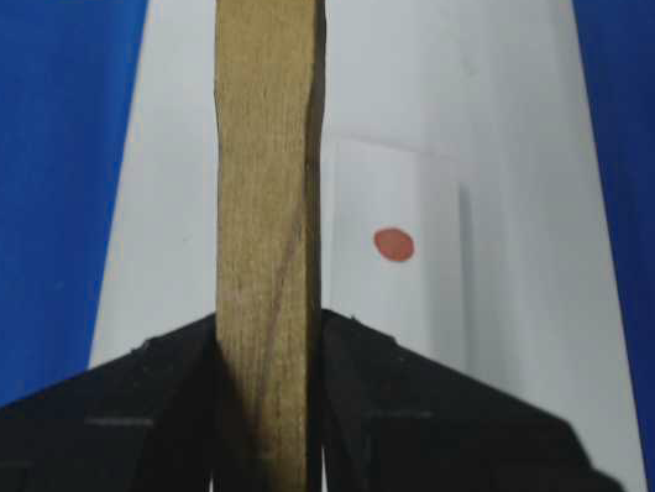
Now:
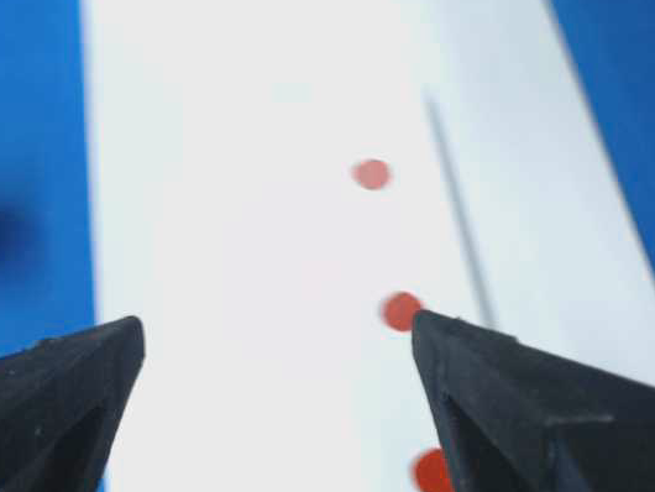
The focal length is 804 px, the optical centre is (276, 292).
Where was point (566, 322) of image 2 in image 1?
hidden
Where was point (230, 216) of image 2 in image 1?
hidden
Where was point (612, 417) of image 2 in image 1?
on the gripper
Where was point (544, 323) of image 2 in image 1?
hidden
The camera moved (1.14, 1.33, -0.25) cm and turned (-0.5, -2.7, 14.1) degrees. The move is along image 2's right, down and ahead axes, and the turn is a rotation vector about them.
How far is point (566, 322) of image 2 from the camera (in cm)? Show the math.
Match in image 1: hidden, so can't triangulate
Estimated depth ≈ 30.9 cm
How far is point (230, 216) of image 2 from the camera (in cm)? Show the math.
Match in image 1: hidden, so can't triangulate
Estimated depth ≈ 32.0 cm
